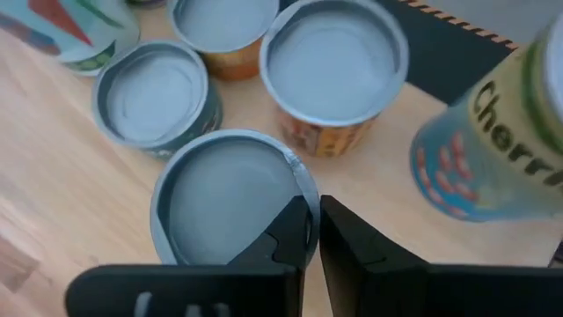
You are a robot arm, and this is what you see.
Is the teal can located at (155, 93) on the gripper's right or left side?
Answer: I'm going with left.
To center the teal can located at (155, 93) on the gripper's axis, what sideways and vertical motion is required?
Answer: It's 8.4 cm to the left and 3.4 cm up in the gripper's frame.
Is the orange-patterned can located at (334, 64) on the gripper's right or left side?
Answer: I'm going with right.
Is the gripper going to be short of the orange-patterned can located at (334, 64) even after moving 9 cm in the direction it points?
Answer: no
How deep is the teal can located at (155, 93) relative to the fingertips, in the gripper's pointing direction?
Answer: That'd be 6.7 cm.
